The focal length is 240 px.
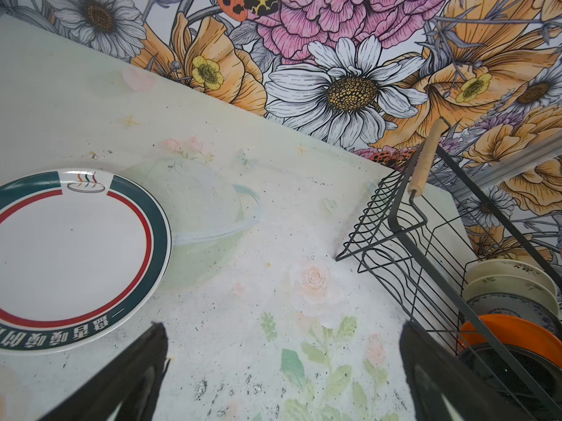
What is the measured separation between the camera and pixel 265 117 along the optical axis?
53.0cm

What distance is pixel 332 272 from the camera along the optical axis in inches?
17.08

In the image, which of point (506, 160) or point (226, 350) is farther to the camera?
point (506, 160)

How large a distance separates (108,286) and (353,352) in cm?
35.8

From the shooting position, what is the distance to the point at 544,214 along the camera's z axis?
2.018 ft

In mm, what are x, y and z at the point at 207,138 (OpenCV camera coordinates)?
(-135, -124, 432)

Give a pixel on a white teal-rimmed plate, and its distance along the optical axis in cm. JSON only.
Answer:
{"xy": [62, 255], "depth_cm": 25.4}

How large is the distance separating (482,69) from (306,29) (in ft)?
1.172

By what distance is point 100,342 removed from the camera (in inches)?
10.28

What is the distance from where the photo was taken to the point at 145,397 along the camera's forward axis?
3.25 inches

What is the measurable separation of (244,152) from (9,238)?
32.4 centimetres

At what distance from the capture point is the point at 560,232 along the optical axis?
23.02 inches

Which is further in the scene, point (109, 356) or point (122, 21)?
point (122, 21)

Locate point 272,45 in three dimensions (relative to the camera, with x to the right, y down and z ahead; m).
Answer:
(-0.015, -0.268, 0.402)

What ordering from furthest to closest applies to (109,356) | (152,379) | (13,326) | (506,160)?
(506,160) > (109,356) > (13,326) > (152,379)

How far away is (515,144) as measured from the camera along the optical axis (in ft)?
2.057

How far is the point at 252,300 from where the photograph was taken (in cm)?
34.8

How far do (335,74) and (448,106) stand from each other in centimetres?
27.8
